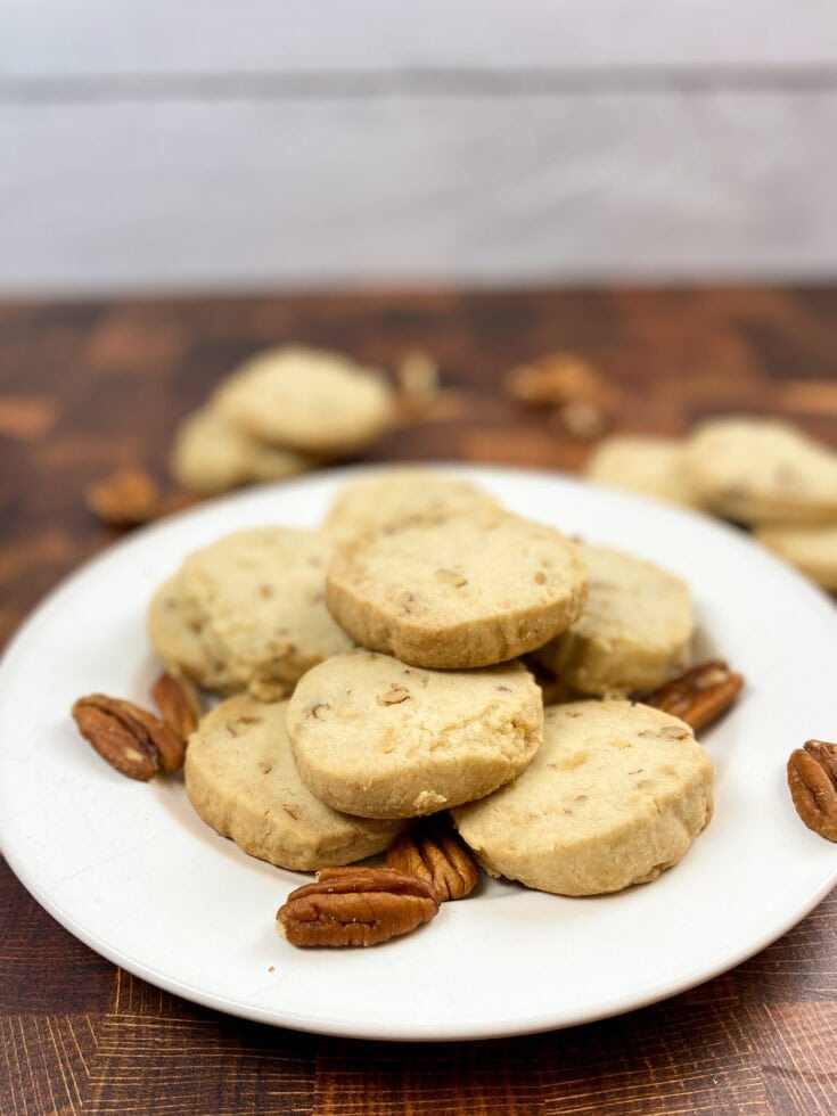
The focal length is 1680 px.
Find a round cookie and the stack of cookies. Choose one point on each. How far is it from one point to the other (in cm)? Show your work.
Round cookie: pixel (596, 802), depth ≈ 32.4 cm
Stack of cookies: pixel (436, 689), depth ≈ 34.1 cm
Offset across the image ≈ 3.7 cm
Depth offset = 34.1 - 32.4 = 1.7 cm
Distance = √(offset across the image² + depth offset²) = √(3.7² + 1.7²) = 4.1 cm
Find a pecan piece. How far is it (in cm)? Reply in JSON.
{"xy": [355, 907], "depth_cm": 30.9}
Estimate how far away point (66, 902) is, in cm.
31.6
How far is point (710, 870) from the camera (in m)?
0.32
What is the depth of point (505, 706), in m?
0.33
